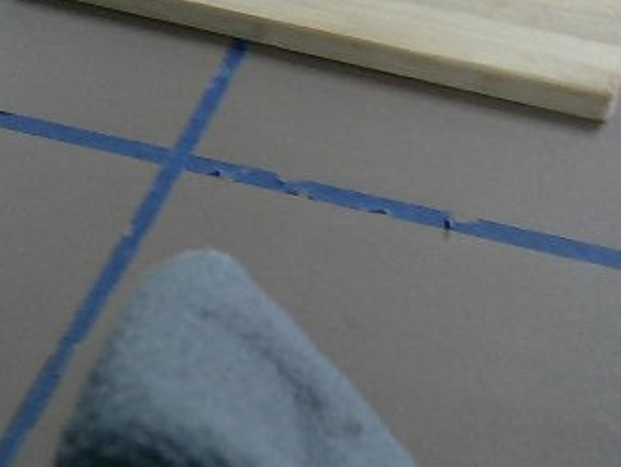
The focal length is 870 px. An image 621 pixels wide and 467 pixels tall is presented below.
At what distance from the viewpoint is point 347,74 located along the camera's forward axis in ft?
1.413

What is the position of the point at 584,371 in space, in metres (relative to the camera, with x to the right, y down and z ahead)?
(0.103, 0.052, 0.324)

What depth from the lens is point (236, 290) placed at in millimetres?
144

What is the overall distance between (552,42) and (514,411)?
0.627ft

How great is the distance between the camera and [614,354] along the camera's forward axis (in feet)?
1.075

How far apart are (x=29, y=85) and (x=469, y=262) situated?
0.231 m

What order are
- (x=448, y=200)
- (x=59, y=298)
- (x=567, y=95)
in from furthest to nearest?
(x=567, y=95) > (x=448, y=200) > (x=59, y=298)

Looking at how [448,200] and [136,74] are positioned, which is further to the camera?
[136,74]

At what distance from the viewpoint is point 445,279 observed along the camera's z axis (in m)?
0.352

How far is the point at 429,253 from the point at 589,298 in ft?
0.217

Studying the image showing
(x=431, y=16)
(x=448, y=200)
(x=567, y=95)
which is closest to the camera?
(x=448, y=200)

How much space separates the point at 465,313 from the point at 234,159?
0.129m

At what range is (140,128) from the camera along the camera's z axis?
410mm

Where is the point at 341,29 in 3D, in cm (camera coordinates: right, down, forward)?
(1.5, -9.9, 42.8)

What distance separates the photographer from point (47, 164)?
0.398 metres

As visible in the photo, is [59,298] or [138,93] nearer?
[59,298]

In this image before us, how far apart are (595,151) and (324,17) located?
0.477 feet

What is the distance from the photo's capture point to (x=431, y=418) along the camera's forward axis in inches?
12.33

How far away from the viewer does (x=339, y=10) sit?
43.6 cm

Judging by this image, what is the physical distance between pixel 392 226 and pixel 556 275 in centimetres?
7.0

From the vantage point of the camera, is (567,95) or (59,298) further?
(567,95)

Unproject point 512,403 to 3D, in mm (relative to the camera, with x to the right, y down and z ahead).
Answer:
(74, 63, 316)

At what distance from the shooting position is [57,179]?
392 mm
